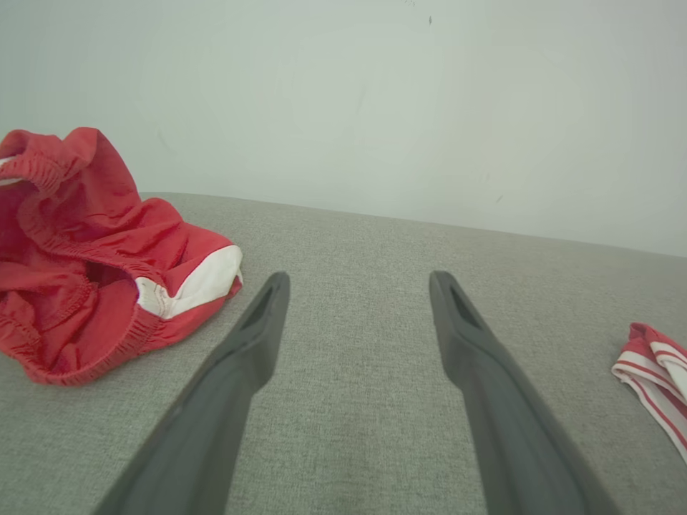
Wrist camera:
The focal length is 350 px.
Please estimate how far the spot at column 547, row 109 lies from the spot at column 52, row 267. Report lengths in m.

It's about 0.654 m.

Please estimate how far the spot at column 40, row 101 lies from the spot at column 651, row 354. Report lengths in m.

It's about 0.867 m.

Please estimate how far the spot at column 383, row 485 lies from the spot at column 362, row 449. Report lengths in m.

It's about 0.021 m.

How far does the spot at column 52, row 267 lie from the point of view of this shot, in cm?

I'd estimate 23.6 cm.

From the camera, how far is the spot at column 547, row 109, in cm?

54.4 cm, roughly.

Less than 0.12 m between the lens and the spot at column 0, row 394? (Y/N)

N

